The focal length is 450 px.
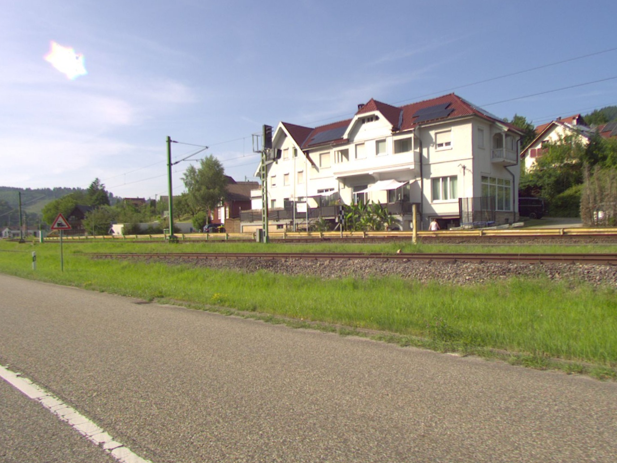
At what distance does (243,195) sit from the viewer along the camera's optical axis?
70.8 meters

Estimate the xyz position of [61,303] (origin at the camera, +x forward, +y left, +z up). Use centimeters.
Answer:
(1208, 655, -185)

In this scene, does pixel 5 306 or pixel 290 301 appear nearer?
pixel 290 301

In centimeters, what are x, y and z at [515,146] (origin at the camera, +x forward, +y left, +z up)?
(3726, -1749, 700)

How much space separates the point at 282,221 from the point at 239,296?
34074 mm

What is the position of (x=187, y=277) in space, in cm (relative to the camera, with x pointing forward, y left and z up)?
(1648, 441, -164)

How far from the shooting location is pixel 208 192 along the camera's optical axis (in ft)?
216

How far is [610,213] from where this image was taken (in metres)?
22.6

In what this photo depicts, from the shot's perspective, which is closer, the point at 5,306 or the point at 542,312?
the point at 542,312

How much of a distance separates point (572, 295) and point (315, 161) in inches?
1515

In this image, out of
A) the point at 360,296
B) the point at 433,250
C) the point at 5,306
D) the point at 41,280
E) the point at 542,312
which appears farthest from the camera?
the point at 41,280

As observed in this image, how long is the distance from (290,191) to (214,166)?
21562 mm

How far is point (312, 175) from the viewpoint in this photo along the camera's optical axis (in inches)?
1808

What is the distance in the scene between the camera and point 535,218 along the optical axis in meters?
40.6

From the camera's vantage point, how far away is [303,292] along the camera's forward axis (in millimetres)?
10281

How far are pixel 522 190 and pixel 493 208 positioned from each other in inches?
816

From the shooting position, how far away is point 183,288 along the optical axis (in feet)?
42.8

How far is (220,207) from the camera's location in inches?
2625

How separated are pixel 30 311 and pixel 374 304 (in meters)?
7.93

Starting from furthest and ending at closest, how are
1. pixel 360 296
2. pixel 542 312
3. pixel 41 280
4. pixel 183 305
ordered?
pixel 41 280, pixel 183 305, pixel 360 296, pixel 542 312

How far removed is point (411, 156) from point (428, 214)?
4.84 m

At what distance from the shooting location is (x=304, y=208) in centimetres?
4014
